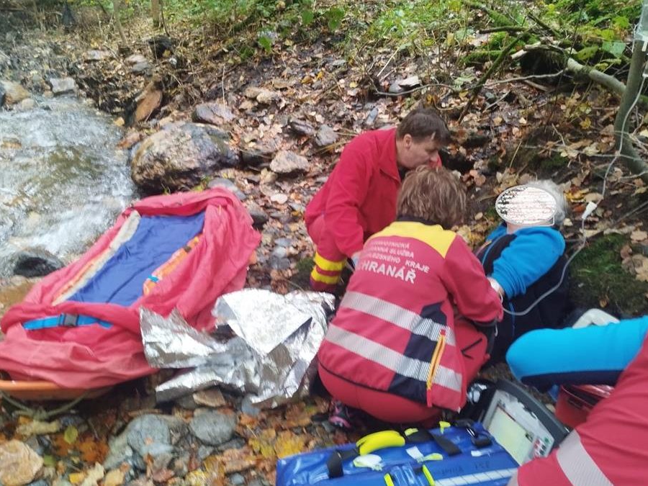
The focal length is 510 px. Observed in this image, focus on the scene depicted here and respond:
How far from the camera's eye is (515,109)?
4529mm

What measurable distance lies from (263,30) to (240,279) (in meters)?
5.52

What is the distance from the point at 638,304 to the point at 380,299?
1.59 metres

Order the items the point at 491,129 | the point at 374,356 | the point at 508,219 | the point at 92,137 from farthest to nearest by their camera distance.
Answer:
the point at 92,137
the point at 491,129
the point at 508,219
the point at 374,356

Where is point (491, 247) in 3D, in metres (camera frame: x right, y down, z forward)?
(0.90, 0.02, 2.80)

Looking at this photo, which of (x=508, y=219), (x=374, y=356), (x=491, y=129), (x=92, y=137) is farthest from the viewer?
(x=92, y=137)

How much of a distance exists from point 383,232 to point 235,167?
3.34 metres

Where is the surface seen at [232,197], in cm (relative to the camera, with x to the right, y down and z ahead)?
(-68, -34, 379)

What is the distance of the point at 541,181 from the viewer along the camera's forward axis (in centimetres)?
320

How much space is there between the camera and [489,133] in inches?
173

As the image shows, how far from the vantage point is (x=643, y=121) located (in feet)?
11.6

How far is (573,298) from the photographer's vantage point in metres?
2.99

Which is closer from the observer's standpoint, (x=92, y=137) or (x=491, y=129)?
(x=491, y=129)

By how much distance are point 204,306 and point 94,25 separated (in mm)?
11779

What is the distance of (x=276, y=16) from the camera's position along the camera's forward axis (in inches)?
314

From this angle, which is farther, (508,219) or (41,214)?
(41,214)

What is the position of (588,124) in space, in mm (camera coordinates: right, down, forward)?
(1912, -854, 3780)

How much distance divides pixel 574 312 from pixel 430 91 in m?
3.01

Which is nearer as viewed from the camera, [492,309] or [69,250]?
[492,309]

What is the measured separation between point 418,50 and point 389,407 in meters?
4.53

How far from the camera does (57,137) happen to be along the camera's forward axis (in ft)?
23.3

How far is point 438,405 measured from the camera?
2121 mm

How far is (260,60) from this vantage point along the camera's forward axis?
24.4ft
